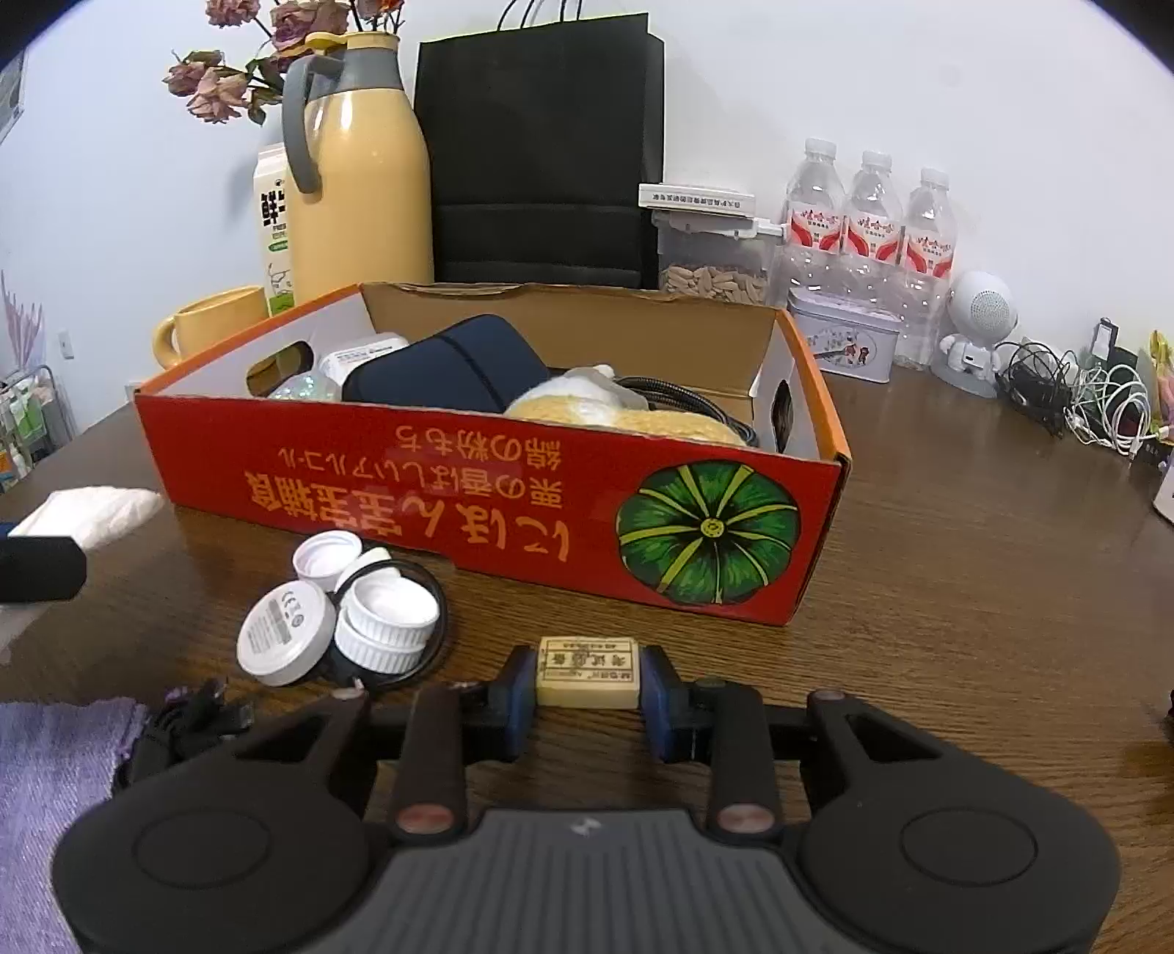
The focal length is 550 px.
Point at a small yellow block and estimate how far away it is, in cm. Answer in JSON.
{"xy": [580, 674], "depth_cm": 15.1}
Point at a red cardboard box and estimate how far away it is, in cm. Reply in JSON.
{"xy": [662, 521], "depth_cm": 17.4}
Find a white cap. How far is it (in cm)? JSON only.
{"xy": [287, 630], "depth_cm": 15.9}
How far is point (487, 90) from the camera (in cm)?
40.1
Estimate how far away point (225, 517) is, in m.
0.237
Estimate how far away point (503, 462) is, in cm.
17.4
